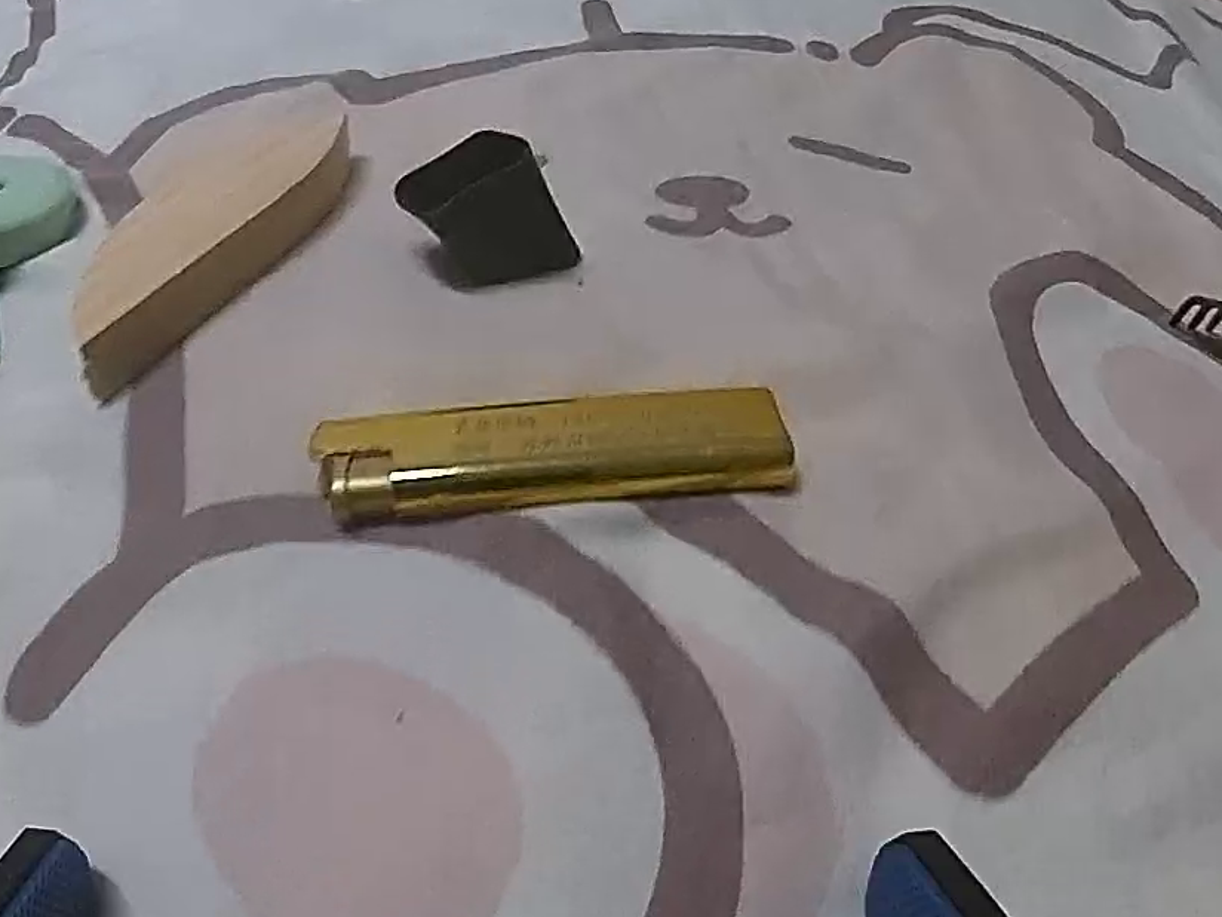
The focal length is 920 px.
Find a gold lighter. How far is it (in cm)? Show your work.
Pixel: (711, 436)
Opposite edges: (320, 470), (788, 435)
Size in the image = sqrt((788 - 320)^2 + (470 - 435)^2) = 469 px
True size: about 7.6 cm
Depth = focal length * true size / size in the image = 920 * 7.6 / 469 = 14.9 cm
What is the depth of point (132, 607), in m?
0.136
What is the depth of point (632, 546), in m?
0.138
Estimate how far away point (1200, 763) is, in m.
0.107
